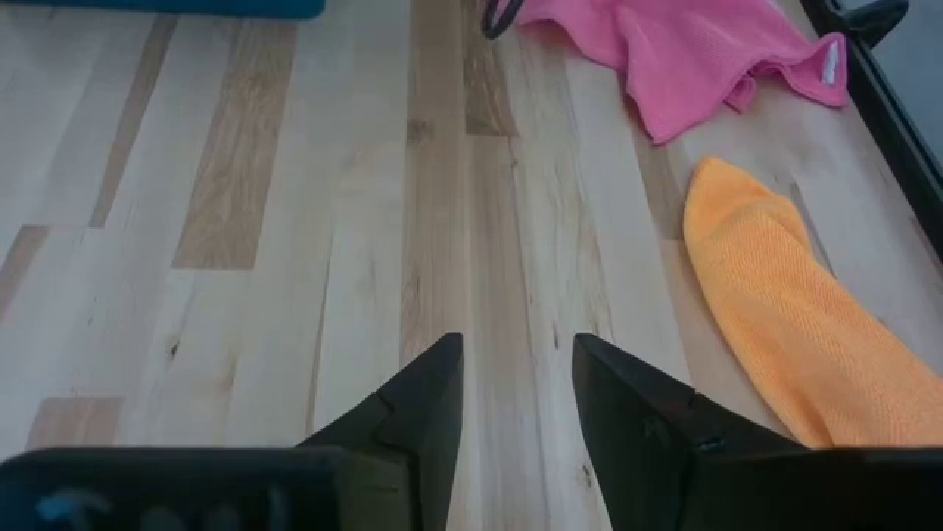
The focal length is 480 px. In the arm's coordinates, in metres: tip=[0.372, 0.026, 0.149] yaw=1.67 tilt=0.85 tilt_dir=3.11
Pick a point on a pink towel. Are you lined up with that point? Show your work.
Pink towel: pixel (693, 46)
Going straight down, the gripper lands at: (449, 445)
Gap right in the picture ≈ 0.200 m
Gap up in the picture ≈ 0.326 m
Picture right, in the arm's axes = (cos(yaw), sin(yaw)) = (cos(1.67), sin(1.67)) = (-0.099, 0.995)
Picture up, in the arm's axes = (-sin(yaw), cos(yaw)) = (-0.995, -0.099)
Move = gap right · picture right + gap up · picture up = 0.200 · (-0.099, 0.995) + 0.326 · (-0.995, -0.099) = (-0.344, 0.167) m
Target = tip + move = (0.372, 0.026) + (-0.344, 0.167) = (0.028, 0.193) m
Distance to move = √((-0.344)² + 0.167²) = 0.382 m
Lined up (within 0.02 m)? 0.382 ≥ 0.02, so no
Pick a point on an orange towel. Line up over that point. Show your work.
Orange towel: pixel (852, 391)
Going straight down, the gripper lands at: (449, 445)
Gap right in the picture ≈ 0.213 m
Gap up in the picture ≈ 0.025 m
Picture right, in the arm's axes = (cos(yaw), sin(yaw)) = (cos(1.67), sin(1.67)) = (-0.099, 0.995)
Picture up, in the arm's axes = (-sin(yaw), cos(yaw)) = (-0.995, -0.099)
Move = gap right · picture right + gap up · picture up = 0.213 · (-0.099, 0.995) + 0.025 · (-0.995, -0.099) = (-0.046, 0.209) m
Target = tip + move = (0.372, 0.026) + (-0.046, 0.209) = (0.326, 0.235) m
Distance to move = √((-0.046)² + 0.209²) = 0.214 m
Lined up before moving (within 0.02 m)? 0.214 ≥ 0.02, so no
